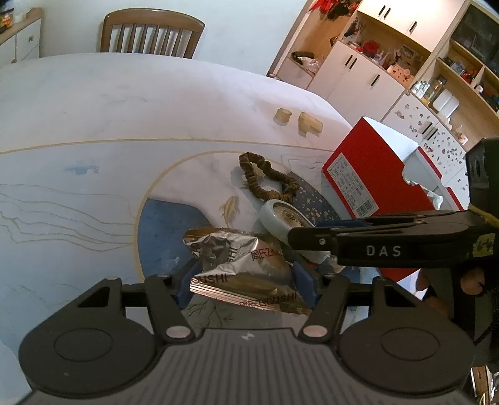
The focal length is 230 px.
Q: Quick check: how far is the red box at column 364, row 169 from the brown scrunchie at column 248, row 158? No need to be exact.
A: 16 cm
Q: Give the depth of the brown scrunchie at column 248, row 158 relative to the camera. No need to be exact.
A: 27 cm
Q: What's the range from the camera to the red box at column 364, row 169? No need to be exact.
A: 29 cm
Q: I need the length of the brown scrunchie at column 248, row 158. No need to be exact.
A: 7 cm
